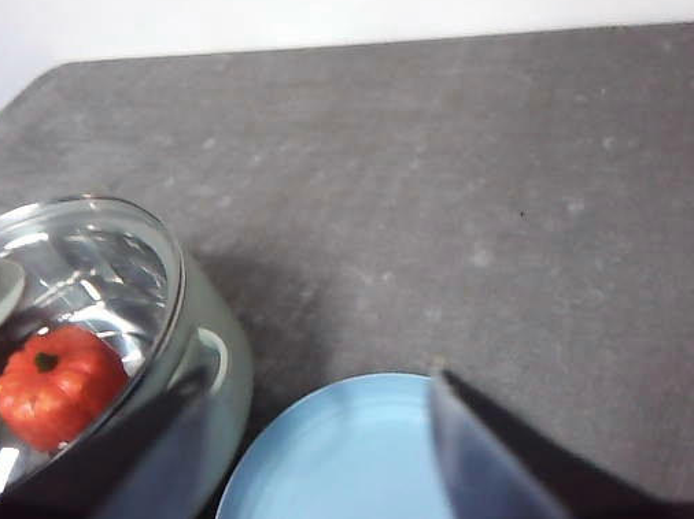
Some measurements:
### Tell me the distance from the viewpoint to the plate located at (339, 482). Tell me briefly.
Around 15.7 inches.

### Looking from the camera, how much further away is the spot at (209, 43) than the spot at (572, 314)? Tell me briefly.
17.0 inches, approximately.

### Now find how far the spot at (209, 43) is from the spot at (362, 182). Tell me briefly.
Close to 16.5 inches.

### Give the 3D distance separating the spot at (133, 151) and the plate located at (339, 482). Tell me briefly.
Roughly 20.2 inches in a straight line.

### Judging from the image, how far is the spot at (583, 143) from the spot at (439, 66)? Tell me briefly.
I get 8.4 inches.

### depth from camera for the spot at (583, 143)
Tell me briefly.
Maybe 21.9 inches.

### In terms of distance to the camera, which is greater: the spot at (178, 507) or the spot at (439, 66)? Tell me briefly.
The spot at (439, 66) is further away.

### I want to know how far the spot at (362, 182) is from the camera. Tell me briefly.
23.6 inches or so.

